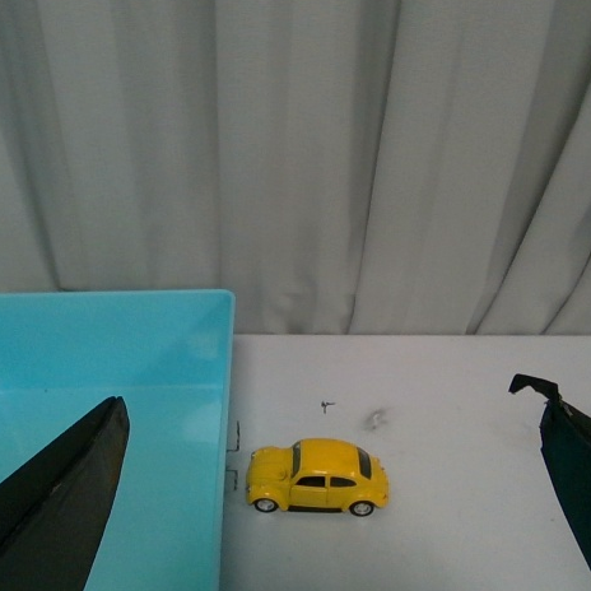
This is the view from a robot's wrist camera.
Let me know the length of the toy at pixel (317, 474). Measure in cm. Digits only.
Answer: 10
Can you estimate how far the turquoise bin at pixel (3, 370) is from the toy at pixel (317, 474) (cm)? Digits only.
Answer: 30
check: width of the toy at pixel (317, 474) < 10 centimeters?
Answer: yes
